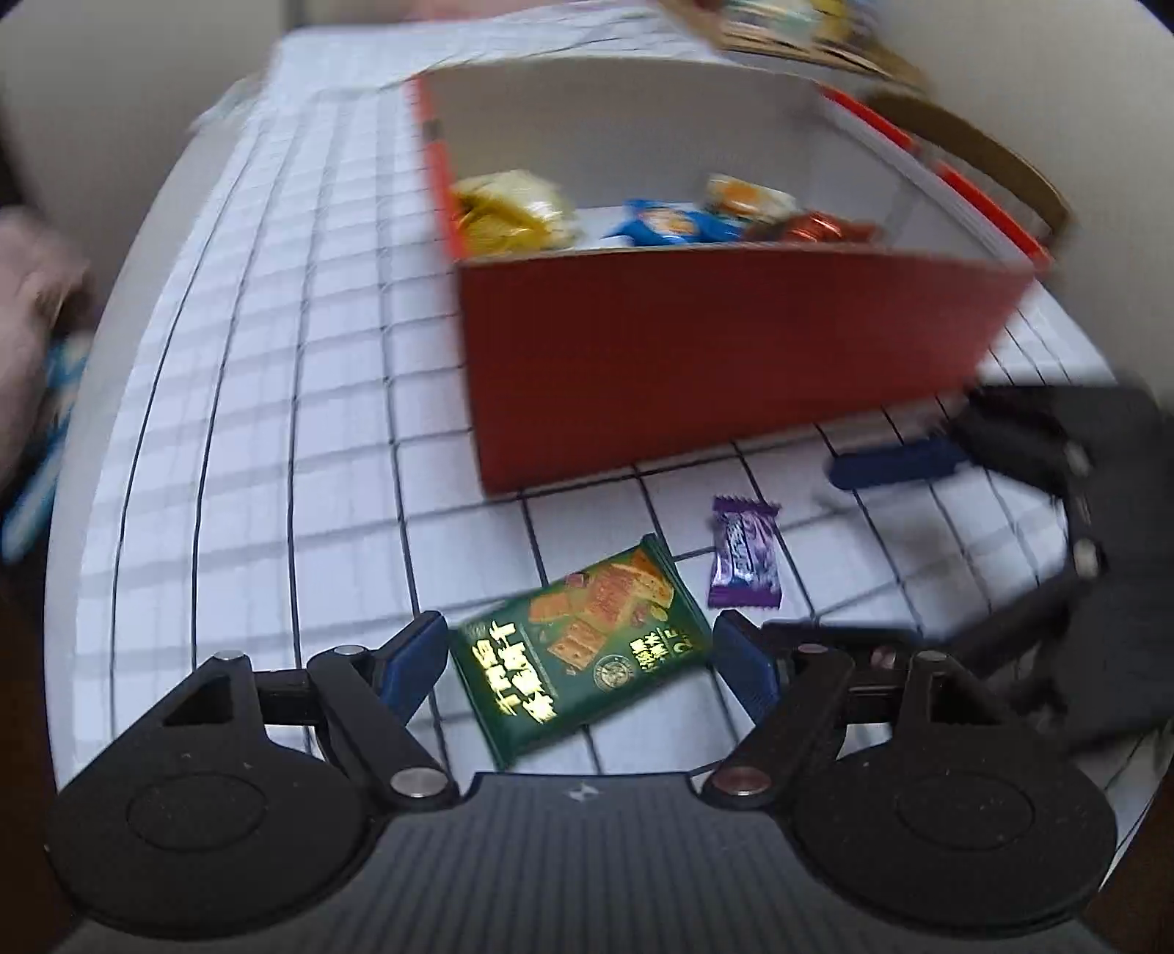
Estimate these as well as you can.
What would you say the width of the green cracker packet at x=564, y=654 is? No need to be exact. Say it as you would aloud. five centimetres
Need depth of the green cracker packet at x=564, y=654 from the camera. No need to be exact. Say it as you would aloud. seventeen centimetres
